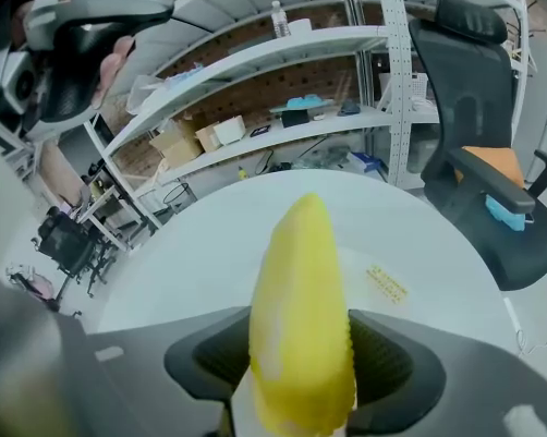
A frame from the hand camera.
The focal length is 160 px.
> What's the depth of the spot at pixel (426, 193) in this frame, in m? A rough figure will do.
roughly 0.44 m
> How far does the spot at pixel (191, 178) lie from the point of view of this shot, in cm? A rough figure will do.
roughly 171 cm
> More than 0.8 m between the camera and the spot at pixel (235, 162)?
yep
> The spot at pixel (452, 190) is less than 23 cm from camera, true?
nope
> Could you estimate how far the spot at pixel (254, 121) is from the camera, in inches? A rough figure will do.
roughly 51 in
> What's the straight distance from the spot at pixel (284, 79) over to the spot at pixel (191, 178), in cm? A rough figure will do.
roughly 131 cm
